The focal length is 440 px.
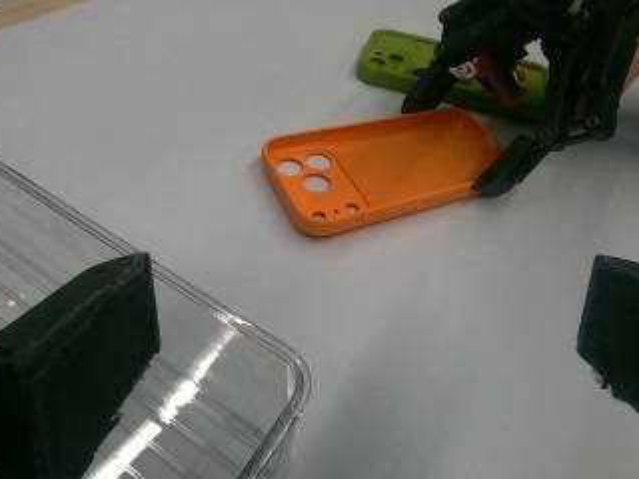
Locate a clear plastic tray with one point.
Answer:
(4, 230)

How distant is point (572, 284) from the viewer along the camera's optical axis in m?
0.228

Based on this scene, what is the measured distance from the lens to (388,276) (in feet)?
0.720

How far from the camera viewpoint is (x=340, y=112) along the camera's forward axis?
30.6 centimetres

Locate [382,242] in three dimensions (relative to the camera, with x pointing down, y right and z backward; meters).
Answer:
(0.002, 0.034, -0.234)

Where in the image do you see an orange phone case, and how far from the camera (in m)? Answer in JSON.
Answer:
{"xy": [376, 170], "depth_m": 0.267}

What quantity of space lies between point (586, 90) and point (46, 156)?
298 mm

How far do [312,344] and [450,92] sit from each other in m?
0.225

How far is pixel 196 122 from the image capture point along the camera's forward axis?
0.286 meters

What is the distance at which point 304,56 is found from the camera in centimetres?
35.2

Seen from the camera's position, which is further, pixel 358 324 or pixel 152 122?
pixel 152 122

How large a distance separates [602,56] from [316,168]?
0.159 m

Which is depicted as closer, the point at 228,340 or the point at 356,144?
the point at 228,340

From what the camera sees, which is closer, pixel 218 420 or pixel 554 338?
pixel 218 420

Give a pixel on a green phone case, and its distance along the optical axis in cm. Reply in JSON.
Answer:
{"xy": [396, 54], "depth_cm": 34.6}

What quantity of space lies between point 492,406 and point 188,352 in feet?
0.430

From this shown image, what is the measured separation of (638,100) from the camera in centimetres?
35.7

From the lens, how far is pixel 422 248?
23.4 centimetres

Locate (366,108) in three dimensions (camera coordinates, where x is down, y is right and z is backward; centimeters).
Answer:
(-9.5, 3.4, -31.3)

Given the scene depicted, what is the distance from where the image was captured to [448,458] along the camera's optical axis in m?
0.167
